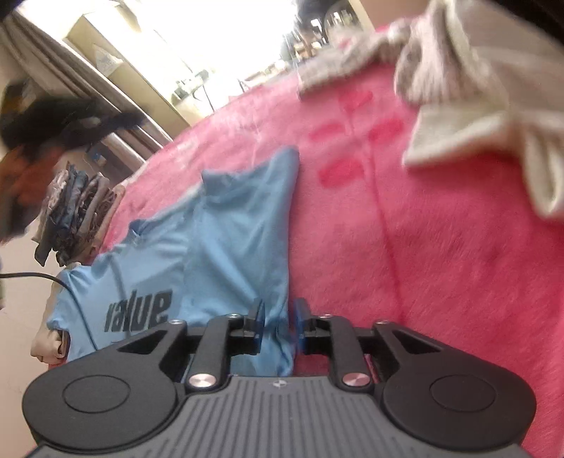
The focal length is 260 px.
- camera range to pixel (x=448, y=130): 17.1 cm
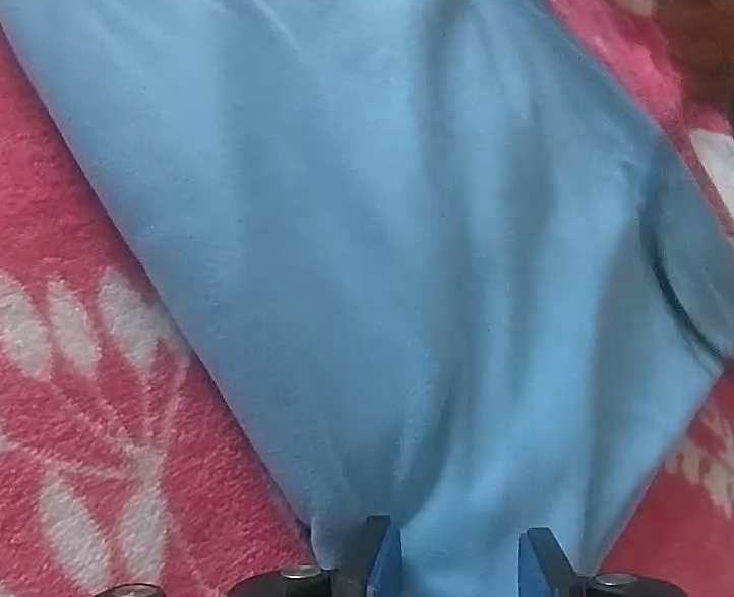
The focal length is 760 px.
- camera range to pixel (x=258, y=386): 15.6 cm
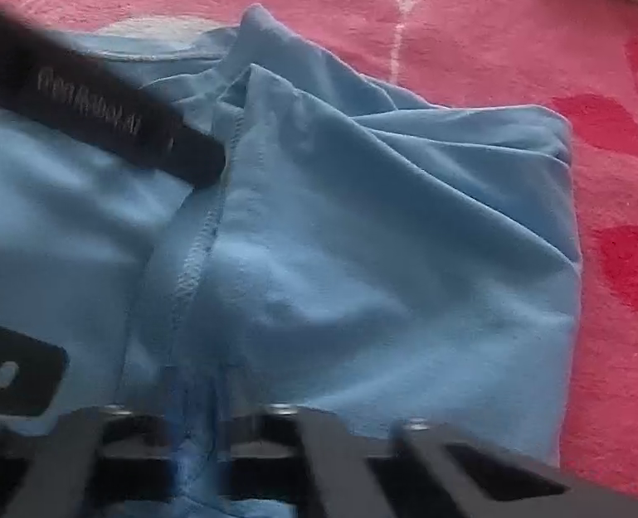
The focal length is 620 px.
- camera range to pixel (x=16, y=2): 32.1 cm
